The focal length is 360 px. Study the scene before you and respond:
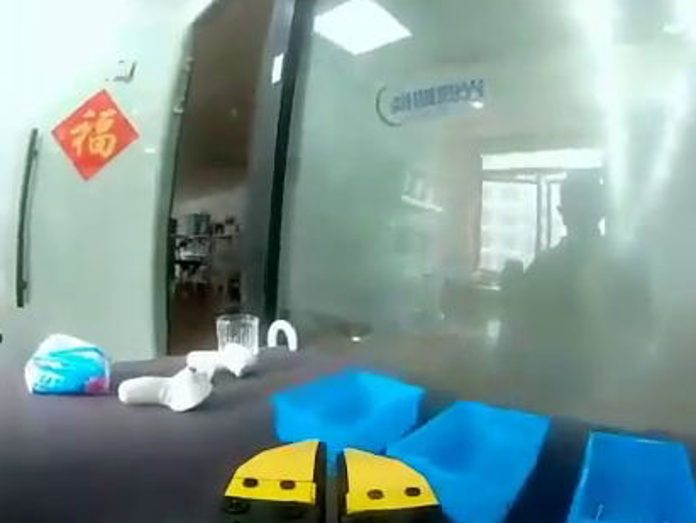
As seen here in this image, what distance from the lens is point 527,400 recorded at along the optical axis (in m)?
0.493

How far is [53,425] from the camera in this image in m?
0.287

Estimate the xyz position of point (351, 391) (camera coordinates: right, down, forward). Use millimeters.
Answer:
(5, 183, 481)

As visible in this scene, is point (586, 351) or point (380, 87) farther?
point (380, 87)

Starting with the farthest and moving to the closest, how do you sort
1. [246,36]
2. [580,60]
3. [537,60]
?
1. [246,36]
2. [537,60]
3. [580,60]

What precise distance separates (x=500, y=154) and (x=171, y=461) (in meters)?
0.622

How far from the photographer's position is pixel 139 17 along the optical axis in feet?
4.279

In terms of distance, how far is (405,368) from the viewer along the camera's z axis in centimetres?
65.8

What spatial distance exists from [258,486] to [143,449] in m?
0.337

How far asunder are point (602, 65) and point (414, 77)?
0.369 meters

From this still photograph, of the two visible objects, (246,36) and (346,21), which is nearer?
(346,21)

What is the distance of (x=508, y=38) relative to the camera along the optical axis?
504 mm

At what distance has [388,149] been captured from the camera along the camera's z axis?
68.9 centimetres

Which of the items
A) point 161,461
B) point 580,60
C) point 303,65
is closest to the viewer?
point 161,461

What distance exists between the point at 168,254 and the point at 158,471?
147.7 centimetres

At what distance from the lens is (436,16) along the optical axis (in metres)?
0.600

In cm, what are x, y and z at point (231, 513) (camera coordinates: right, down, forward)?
(-2.5, 5.4, 6.0)

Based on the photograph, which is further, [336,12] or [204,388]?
[336,12]

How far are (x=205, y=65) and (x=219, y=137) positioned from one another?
39.6cm

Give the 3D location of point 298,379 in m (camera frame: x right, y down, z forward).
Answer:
(-0.085, 0.206, 0.596)

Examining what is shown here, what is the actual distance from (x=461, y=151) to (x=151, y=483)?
643 mm

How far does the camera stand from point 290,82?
877mm

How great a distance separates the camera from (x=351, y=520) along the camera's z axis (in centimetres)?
6.4
